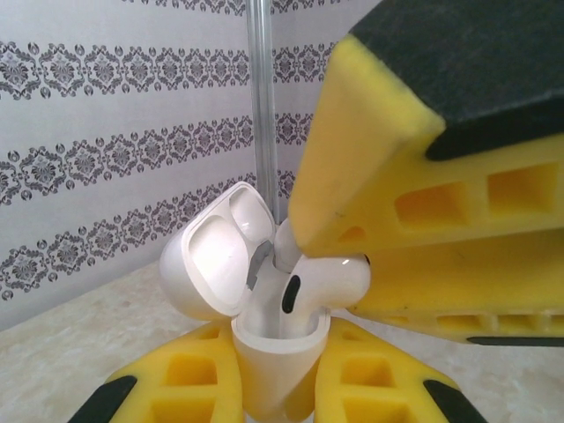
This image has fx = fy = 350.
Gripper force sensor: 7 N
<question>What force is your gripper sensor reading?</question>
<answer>7 N</answer>
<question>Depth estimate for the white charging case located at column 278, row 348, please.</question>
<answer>66 millimeters.</answer>
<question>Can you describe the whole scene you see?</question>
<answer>Yellow gripper fingers with black pads surround an open white earbud case, with a white earbud at its opening. Behind it are pale walls with rows of dark ornamental patterns meeting at a corner, above a light, mottled surface.</answer>
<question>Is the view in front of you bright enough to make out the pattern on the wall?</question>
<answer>Yes, the scene is lit well enough for the wall pattern to be seen clearly.</answer>
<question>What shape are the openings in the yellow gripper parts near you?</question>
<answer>Most of the openings are roughly rectangular.</answer>
